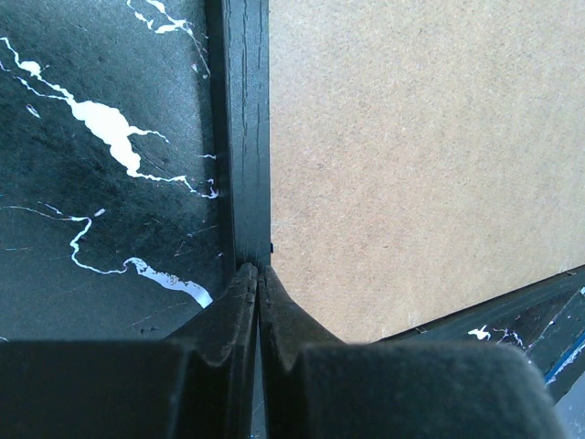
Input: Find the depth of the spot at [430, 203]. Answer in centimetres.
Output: That's 19.1 centimetres.
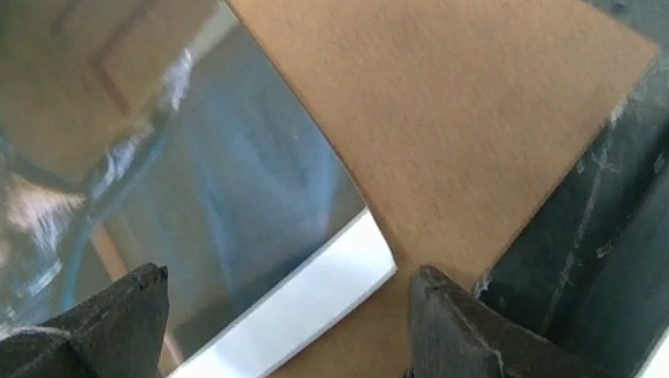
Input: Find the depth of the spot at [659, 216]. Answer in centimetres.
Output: That's 12.7 centimetres.
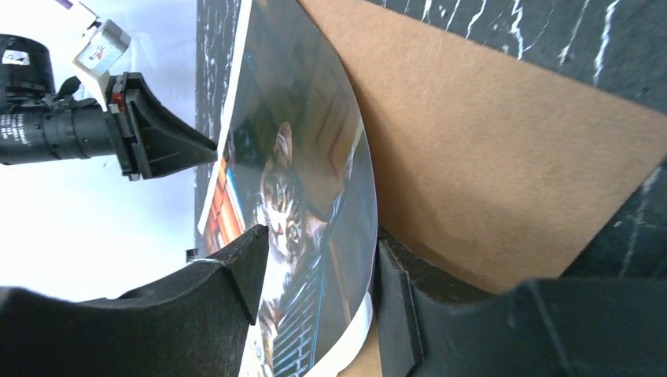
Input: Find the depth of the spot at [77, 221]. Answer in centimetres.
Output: That's 52.1 centimetres.
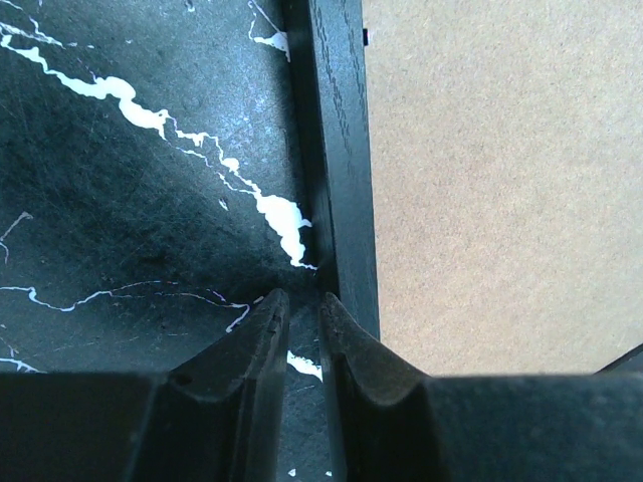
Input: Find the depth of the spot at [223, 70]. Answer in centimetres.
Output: That's 11.2 centimetres.
